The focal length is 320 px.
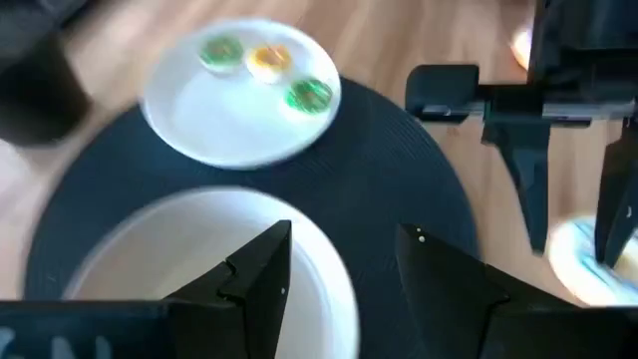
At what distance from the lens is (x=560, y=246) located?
0.903 ft

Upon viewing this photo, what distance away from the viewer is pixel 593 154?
1.151ft

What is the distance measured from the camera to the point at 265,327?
0.237 ft

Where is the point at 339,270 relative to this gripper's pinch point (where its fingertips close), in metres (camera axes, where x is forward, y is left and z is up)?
(0.130, -0.003, -0.046)

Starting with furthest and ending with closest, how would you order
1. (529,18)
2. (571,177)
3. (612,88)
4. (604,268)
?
(529,18)
(571,177)
(604,268)
(612,88)

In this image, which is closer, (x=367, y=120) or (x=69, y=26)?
(x=367, y=120)

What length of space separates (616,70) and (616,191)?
0.061 m

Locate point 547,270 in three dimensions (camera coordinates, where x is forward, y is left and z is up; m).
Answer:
(0.284, -0.201, -0.078)

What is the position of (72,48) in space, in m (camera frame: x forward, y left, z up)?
(0.373, 0.291, 0.157)

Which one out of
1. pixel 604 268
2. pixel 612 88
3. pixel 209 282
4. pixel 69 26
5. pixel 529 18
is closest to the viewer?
pixel 209 282

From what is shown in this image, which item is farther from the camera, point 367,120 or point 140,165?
point 367,120

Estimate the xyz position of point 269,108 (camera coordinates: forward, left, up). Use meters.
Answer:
(0.340, 0.055, 0.078)

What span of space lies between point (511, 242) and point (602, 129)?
0.675 ft

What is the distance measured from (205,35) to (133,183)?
0.187 meters

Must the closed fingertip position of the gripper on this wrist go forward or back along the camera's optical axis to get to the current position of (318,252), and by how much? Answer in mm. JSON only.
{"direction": "forward", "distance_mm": 143}

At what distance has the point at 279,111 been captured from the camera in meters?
0.339

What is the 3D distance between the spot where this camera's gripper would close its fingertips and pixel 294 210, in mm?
150

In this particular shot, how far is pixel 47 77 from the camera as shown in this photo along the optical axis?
0.258 metres

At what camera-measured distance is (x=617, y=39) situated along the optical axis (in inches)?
5.85

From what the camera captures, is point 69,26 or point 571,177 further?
point 69,26

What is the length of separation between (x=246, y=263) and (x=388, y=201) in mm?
243

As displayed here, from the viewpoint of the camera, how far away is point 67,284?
0.812 feet

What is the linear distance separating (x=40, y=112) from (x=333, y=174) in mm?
259

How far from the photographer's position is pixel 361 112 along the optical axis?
35.2cm

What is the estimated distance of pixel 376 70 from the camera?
0.390m

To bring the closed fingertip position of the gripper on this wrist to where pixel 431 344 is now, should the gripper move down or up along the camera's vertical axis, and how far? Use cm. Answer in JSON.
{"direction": "down", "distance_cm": 2.3}

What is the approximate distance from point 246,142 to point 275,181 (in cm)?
5.1
